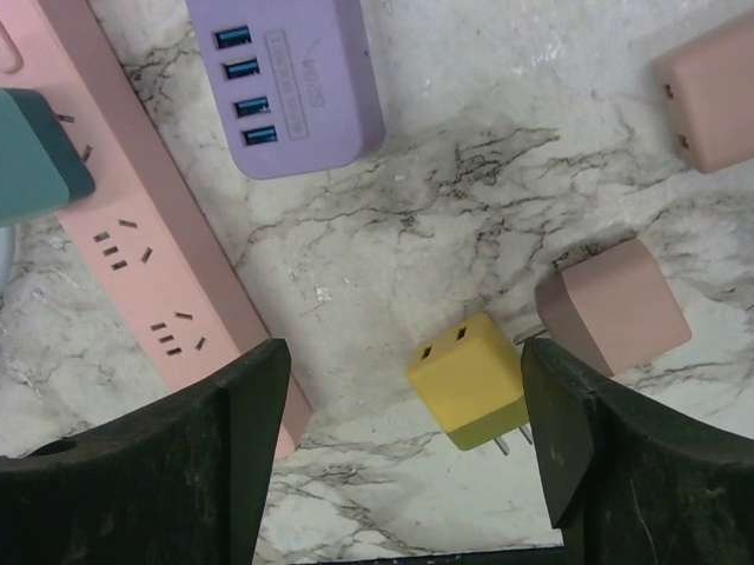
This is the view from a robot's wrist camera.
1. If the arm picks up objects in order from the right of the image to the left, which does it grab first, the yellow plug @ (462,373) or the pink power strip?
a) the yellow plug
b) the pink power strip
a
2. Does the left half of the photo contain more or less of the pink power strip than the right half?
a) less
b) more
b
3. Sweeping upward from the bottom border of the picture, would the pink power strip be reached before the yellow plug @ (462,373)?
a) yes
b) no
b
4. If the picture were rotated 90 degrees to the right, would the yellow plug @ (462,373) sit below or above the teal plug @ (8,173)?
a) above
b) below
b
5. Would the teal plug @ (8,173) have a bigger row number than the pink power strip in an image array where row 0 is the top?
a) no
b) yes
b
